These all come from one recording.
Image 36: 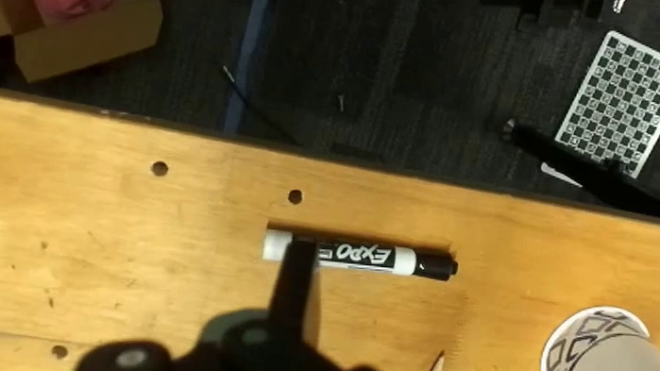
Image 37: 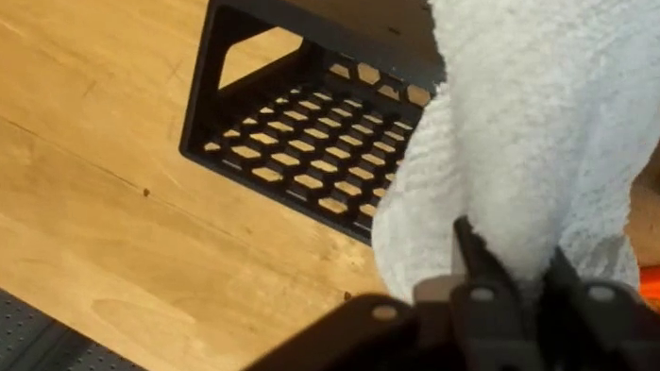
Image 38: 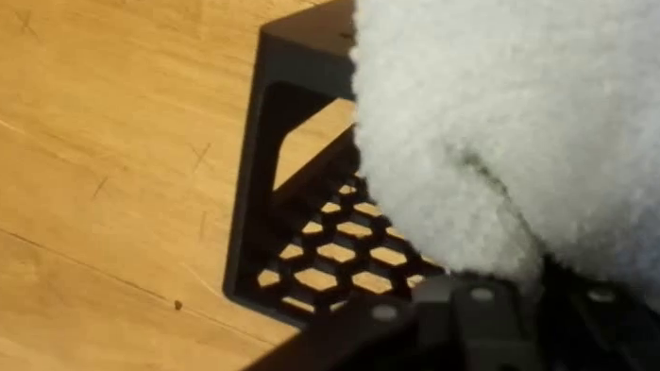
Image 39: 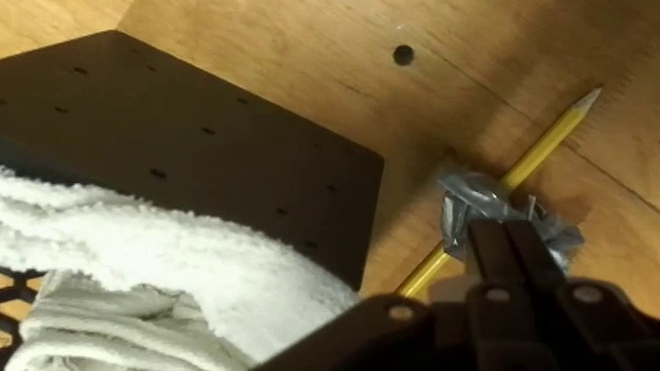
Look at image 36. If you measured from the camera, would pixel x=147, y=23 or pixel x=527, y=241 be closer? pixel x=527, y=241
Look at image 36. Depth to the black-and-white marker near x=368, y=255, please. 42 cm
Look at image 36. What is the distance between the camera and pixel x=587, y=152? 133 cm
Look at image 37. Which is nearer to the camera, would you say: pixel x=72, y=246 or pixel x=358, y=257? pixel x=358, y=257
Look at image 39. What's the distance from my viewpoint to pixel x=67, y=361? 22 cm
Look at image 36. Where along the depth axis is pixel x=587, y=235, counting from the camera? 44 cm
